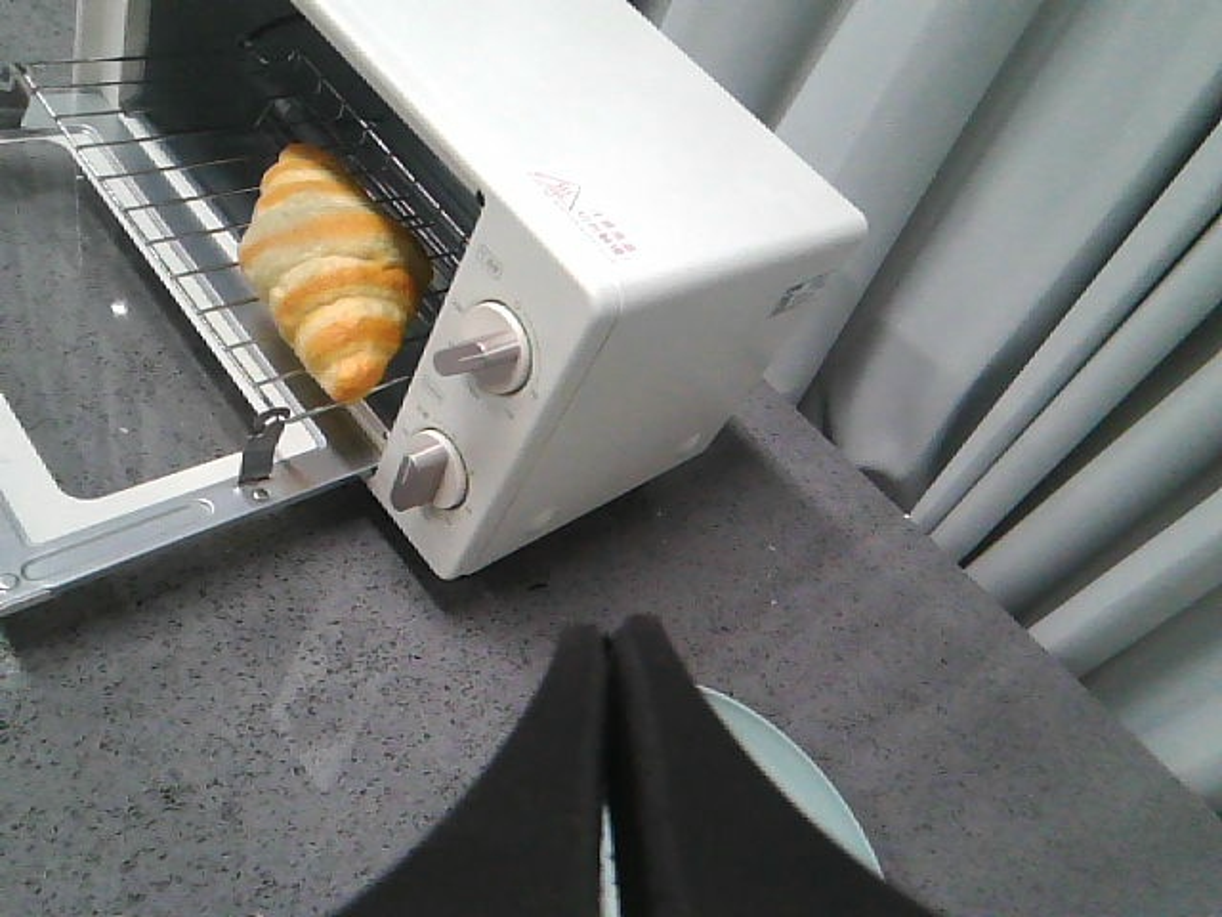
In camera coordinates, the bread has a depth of four hundred three millimetres.
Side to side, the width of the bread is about ninety-four millimetres.
